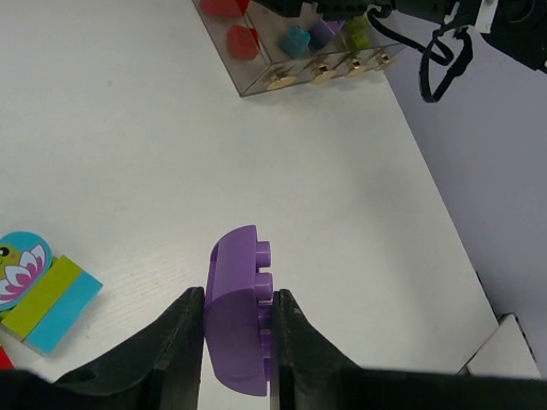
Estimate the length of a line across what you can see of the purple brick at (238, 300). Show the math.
Physical size ≈ 6.0 cm
Edges: (234, 390), (242, 226)
Size in the image = √((242 − 234)² + (390 − 226)²) = 164 px
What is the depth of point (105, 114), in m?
0.390
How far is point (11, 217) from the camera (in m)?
0.323
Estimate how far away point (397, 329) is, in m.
0.536
